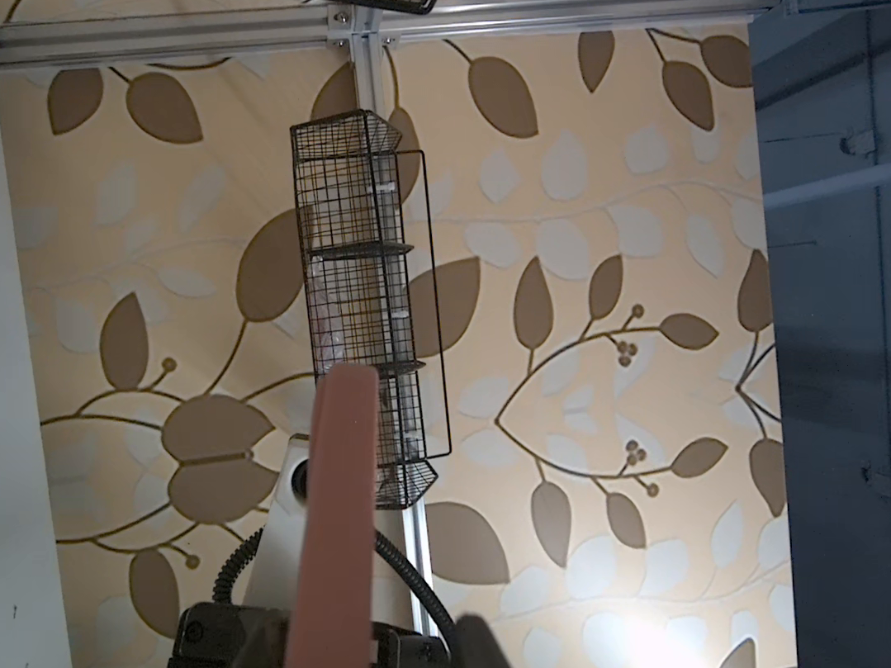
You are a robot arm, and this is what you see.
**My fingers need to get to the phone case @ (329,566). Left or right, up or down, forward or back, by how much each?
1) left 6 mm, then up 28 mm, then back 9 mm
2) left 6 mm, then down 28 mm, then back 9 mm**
1) left 6 mm, then up 28 mm, then back 9 mm

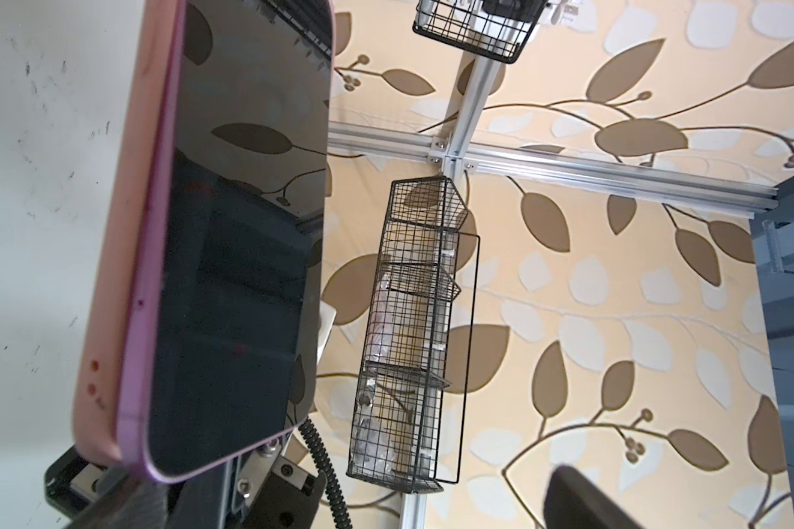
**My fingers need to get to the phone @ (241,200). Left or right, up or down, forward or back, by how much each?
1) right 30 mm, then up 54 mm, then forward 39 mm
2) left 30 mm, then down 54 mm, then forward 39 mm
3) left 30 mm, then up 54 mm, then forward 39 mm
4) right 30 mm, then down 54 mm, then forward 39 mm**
3) left 30 mm, then up 54 mm, then forward 39 mm

